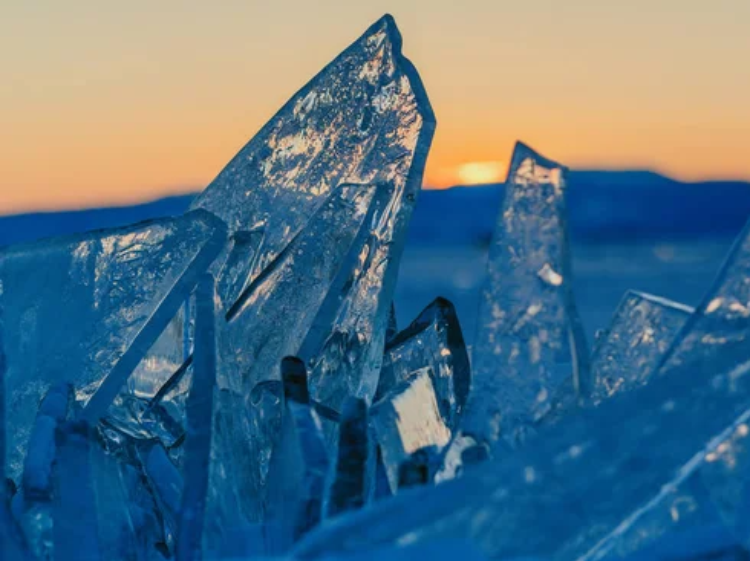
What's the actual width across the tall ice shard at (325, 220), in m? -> 0.22
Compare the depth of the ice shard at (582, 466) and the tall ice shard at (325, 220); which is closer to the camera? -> ice shard
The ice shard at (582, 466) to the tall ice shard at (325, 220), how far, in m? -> 0.54
